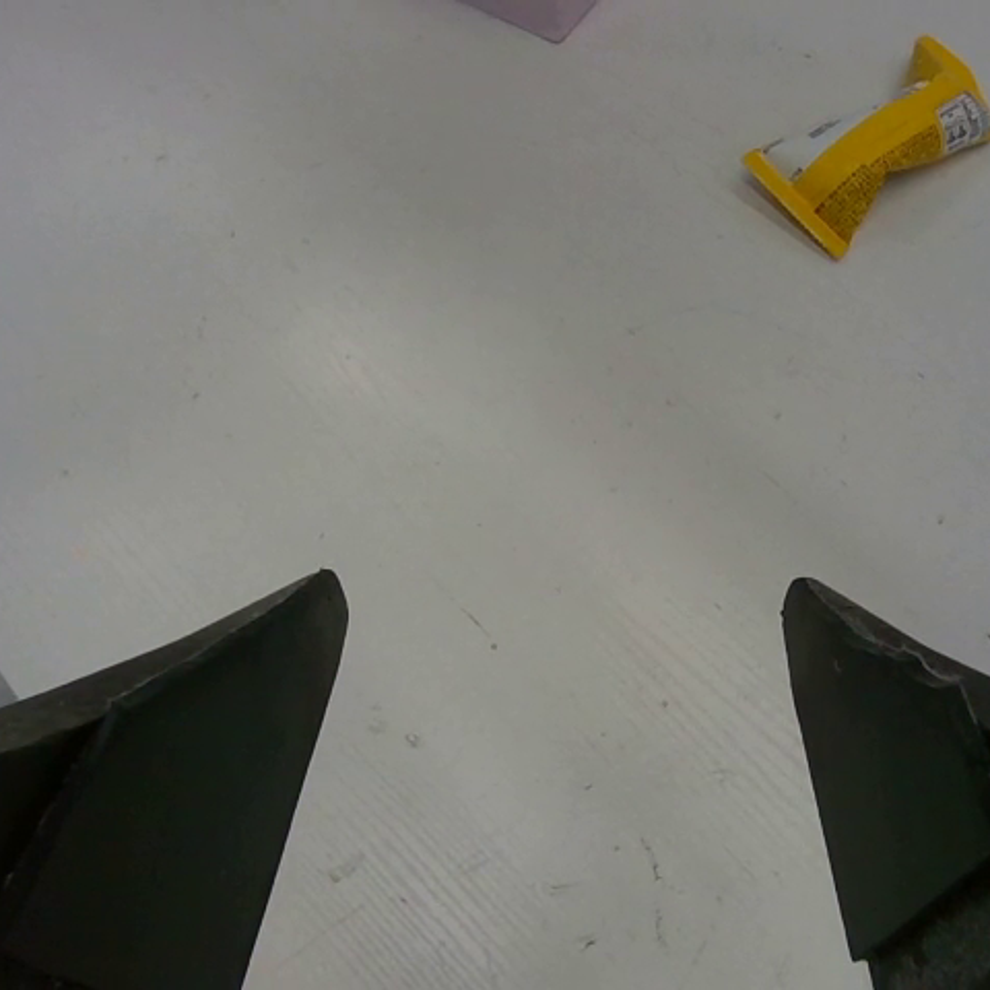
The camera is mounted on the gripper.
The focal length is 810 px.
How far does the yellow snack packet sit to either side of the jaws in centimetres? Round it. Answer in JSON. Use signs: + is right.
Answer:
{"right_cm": 11}
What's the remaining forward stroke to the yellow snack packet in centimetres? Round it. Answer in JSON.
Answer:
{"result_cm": 28}
